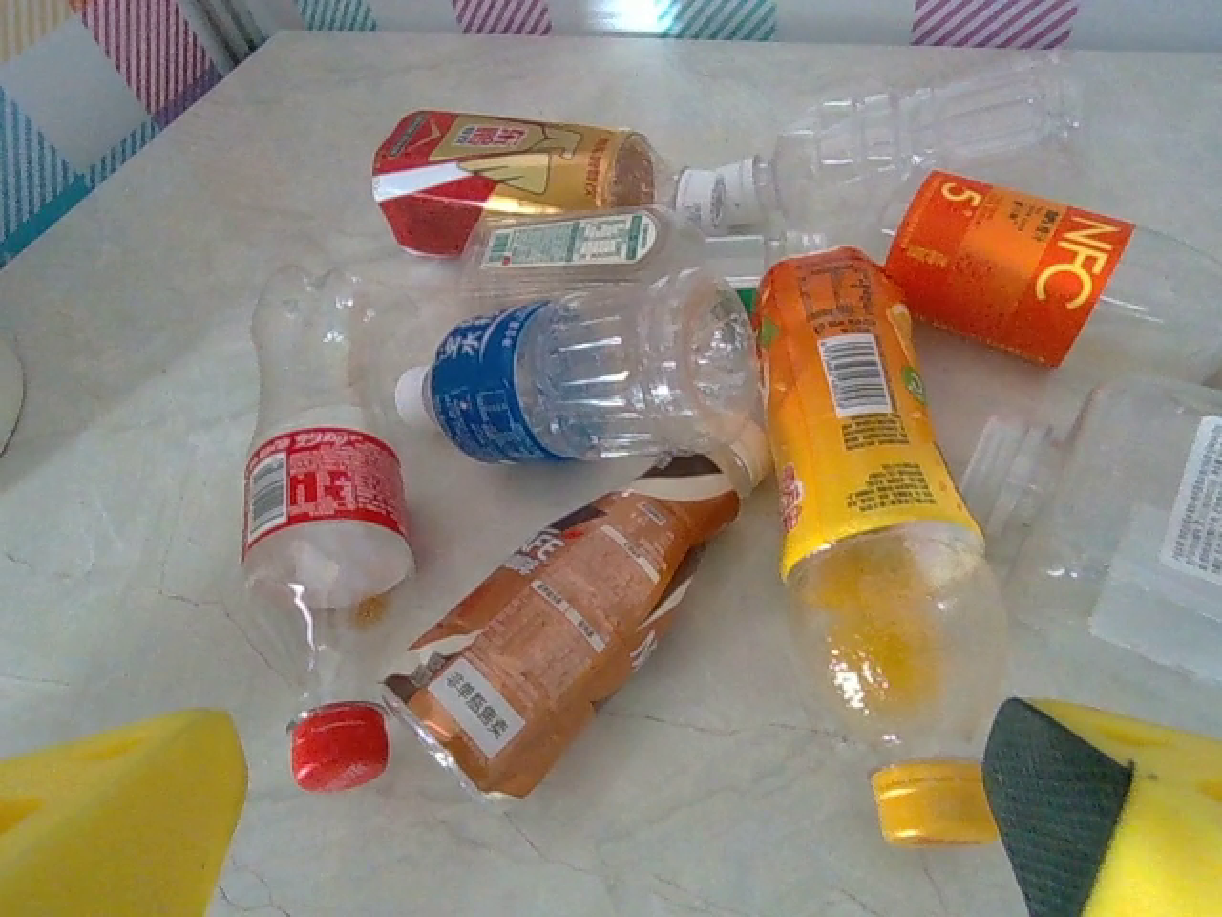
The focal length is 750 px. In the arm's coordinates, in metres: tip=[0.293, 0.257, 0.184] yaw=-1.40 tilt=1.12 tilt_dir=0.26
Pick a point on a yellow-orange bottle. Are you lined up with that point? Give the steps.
Yellow-orange bottle: pixel (898, 616)
Spot straight below the gripper: (716, 911)
Gap right in the image ≈ 0.062 m
Gap up in the image ≈ 0.066 m
Image right, in the arm's axes = (cos(yaw), sin(yaw)) = (cos(-1.40), sin(-1.40)) = (0.170, -0.985)
Image up, in the arm's axes = (-sin(yaw), cos(yaw)) = (0.985, 0.170)
Move = gap right · image right + gap up · image up = 0.062 · (0.170, -0.985) + 0.066 · (0.985, 0.170) = (0.076, -0.050) m
New position = tip + move = (0.293, 0.257) + (0.076, -0.050) = (0.369, 0.207) m
Distance to move = √(0.076² + (-0.050)²) = 0.091 m
Lined up (within 0.02 m)? 0.091 ≥ 0.02, so no
